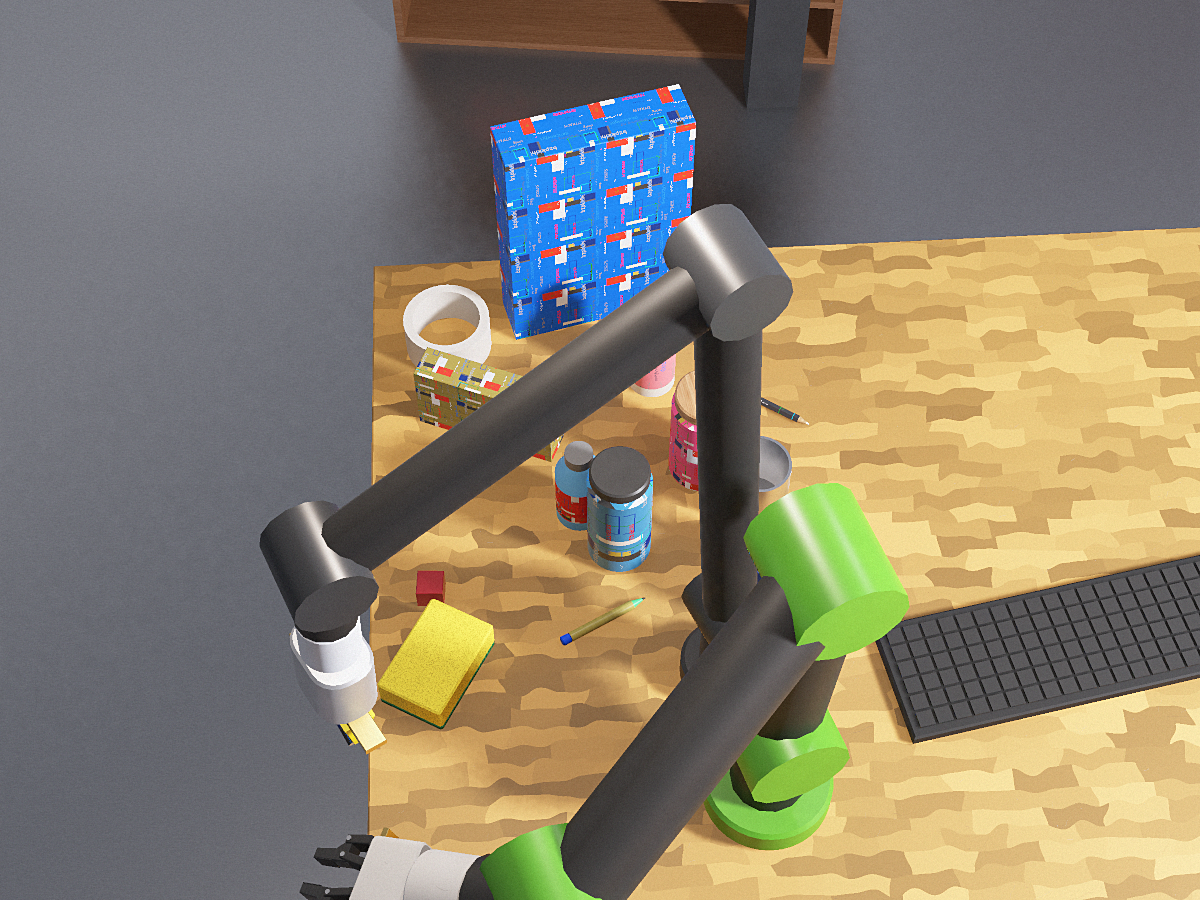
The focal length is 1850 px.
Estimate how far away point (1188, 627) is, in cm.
190.4
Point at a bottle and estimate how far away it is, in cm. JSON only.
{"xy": [573, 485], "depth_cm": 192.0}
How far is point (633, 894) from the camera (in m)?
1.764
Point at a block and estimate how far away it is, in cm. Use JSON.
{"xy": [430, 587], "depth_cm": 191.8}
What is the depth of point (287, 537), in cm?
137.1
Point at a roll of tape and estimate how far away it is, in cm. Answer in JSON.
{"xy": [448, 307], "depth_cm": 213.2}
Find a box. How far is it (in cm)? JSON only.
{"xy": [589, 205], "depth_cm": 197.5}
